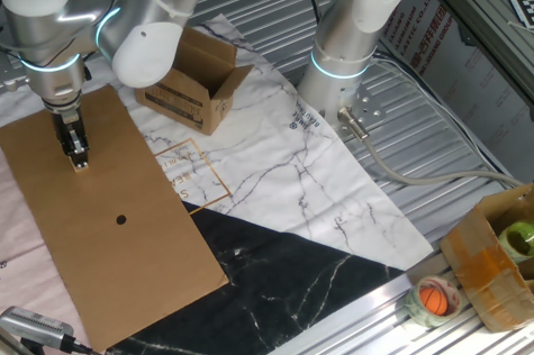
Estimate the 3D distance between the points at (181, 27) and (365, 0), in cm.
35.5
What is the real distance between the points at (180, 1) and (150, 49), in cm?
8.2
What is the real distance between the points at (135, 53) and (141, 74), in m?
0.040
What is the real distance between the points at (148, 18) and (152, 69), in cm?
8.2
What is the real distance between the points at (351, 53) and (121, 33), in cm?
49.5
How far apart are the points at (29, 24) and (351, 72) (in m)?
0.644
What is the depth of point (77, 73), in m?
0.872
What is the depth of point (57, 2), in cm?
73.6
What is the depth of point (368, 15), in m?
0.931
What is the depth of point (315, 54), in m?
1.088
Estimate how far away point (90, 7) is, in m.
0.759
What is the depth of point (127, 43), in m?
0.741
